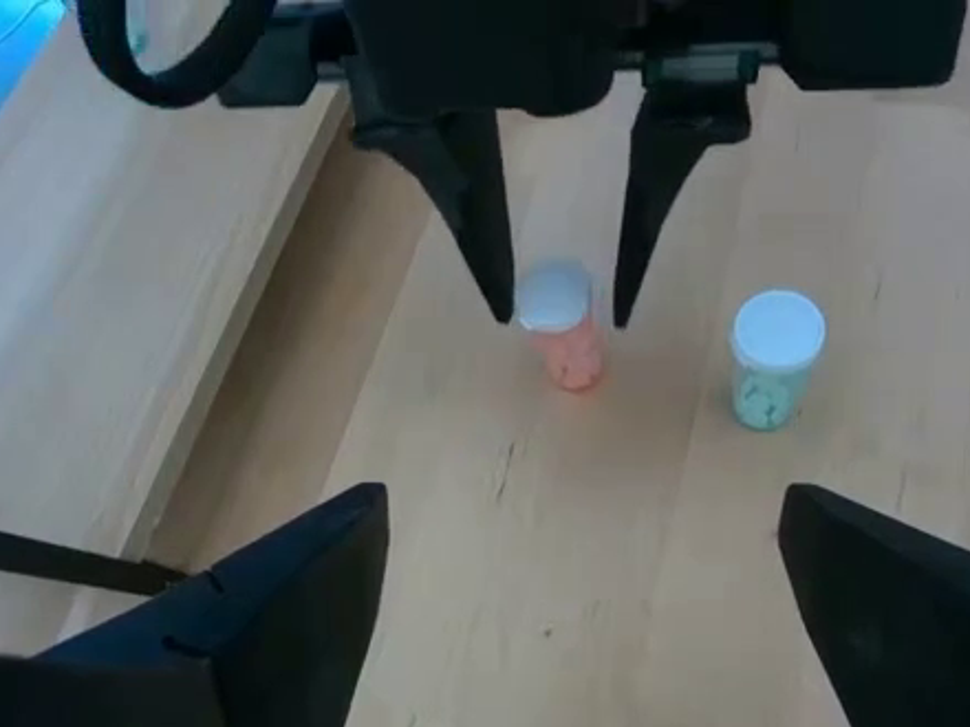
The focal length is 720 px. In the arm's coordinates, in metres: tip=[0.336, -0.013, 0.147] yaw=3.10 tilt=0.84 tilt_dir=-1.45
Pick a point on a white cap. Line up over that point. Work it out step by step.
White cap: pixel (554, 294)
Going straight down, the gripper lands at: (630, 661)
Gap right in the image ≈ -0.015 m
Gap up in the image ≈ 0.108 m
Image right, in the arm's axes = (cos(yaw), sin(yaw)) = (cos(3.10), sin(3.10)) = (-0.999, 0.042)
Image up, in the arm's axes = (-sin(yaw), cos(yaw)) = (-0.042, -0.999)
Move = gap right × image right + gap up × image up = -0.015 × (-0.999, 0.042) + 0.108 × (-0.042, -0.999) = (0.010, -0.109) m
New position = tip + move = (0.336, -0.013) + (0.010, -0.109) = (0.346, -0.122) m
Length of the move = √(0.010² + (-0.109)²) = 0.109 m
Already lined up (within 0.02 m)? 0.109 ≥ 0.02, so no
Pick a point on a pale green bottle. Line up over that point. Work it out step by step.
Pale green bottle: pixel (772, 360)
Going straight down, the gripper lands at: (630, 661)
Gap right in the image ≈ 0.051 m
Gap up in the image ≈ 0.075 m
Image right, in the arm's axes = (cos(yaw), sin(yaw)) = (cos(3.10), sin(3.10)) = (-0.999, 0.042)
Image up, in the arm's axes = (-sin(yaw), cos(yaw)) = (-0.042, -0.999)
Move = gap right × image right + gap up × image up = 0.051 × (-0.999, 0.042) + 0.075 × (-0.042, -0.999) = (-0.054, -0.073) m
New position = tip + move = (0.336, -0.013) + (-0.054, -0.073) = (0.282, -0.086) m
Length of the move = √((-0.054)² + (-0.073)²) = 0.091 m
Already lined up (within 0.02 m)? 0.091 ≥ 0.02, so no
